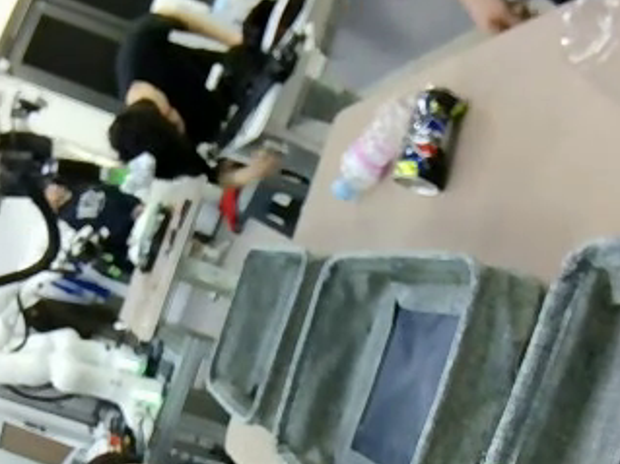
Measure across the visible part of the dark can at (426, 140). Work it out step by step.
Actual size ≈ 5.0 cm
Edge pixels: (406, 134), (451, 147)
Size in the image = √((451 − 406)² + (147 − 134)²) = 47 px
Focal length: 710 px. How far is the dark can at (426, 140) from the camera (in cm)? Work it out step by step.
Distance from the camera = focal length × actual size / size in the image = 710 × 5.0 / 47 = 75.5 cm
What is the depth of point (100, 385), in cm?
250.5
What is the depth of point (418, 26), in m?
3.054
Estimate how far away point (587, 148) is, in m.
0.511
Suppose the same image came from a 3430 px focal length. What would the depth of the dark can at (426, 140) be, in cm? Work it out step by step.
Distance from the camera = focal length × actual size / size in the image = 3430 × 5.0 / 47 = 364.9 cm
